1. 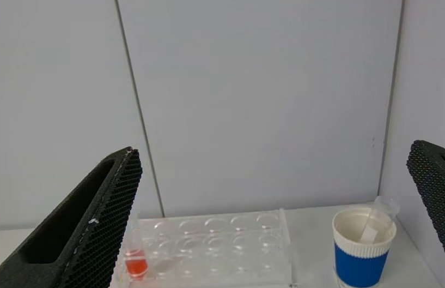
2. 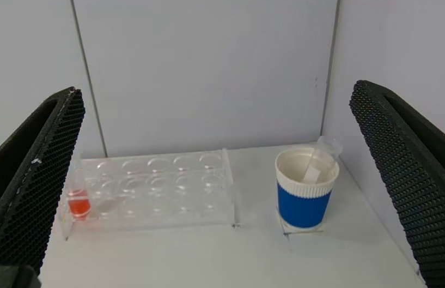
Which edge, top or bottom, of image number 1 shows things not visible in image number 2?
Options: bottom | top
top

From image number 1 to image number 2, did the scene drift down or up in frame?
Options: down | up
up

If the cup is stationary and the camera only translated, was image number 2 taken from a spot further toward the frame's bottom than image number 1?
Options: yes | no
yes

